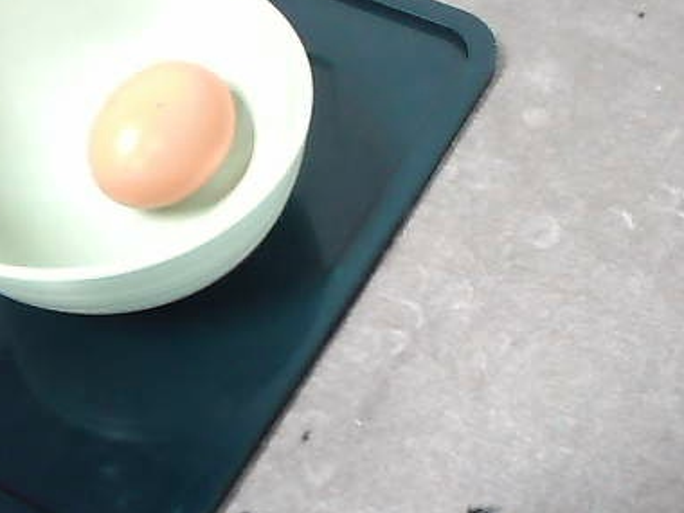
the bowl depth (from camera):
10.6 inches.
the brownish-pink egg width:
2.1 inches.
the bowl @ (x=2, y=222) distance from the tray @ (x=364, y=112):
5.5 inches.
